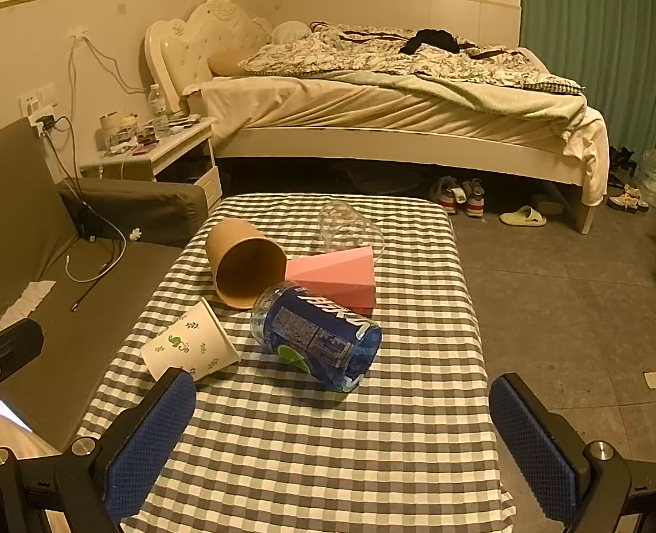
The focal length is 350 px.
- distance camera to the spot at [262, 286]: 41.8 centimeters
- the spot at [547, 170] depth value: 126.9 centimeters
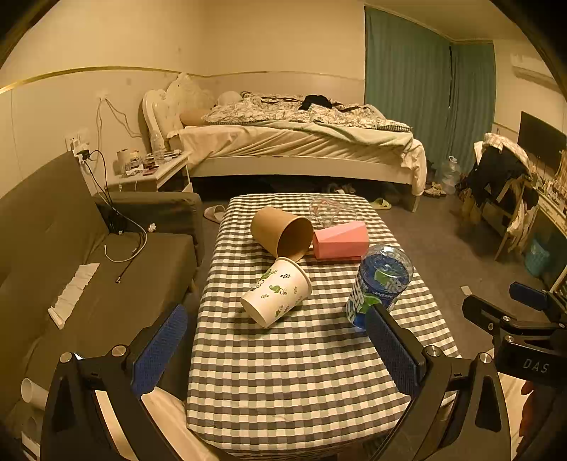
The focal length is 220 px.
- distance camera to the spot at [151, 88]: 114.3 centimeters
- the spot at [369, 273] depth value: 24.1 centimeters
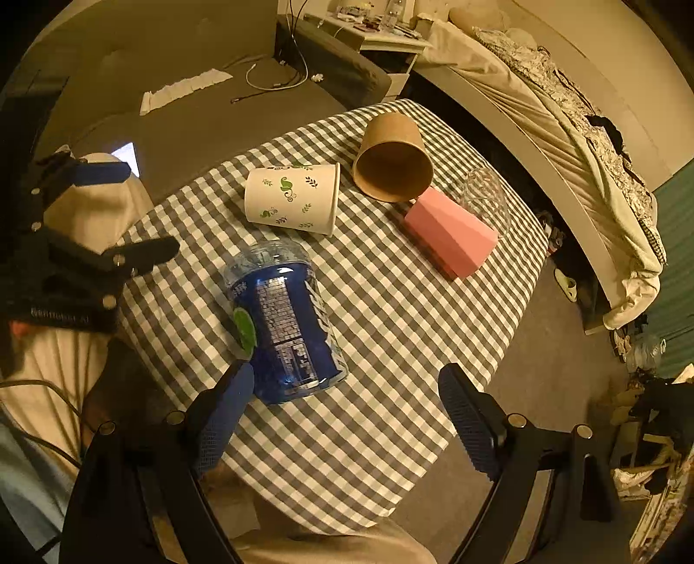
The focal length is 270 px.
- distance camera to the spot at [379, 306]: 25.8 centimeters
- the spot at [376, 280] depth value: 26.6 centimeters
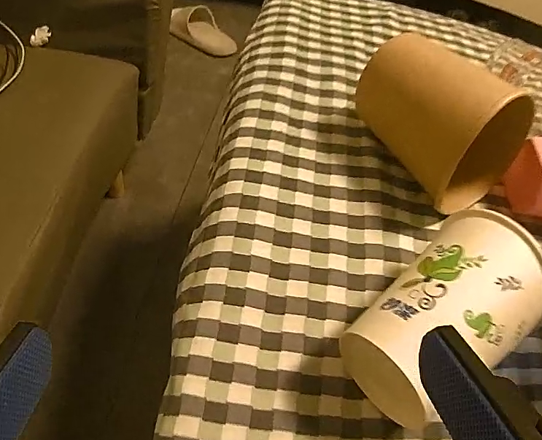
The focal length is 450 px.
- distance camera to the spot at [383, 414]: 18.6 centimeters
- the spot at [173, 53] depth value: 116.6 centimeters
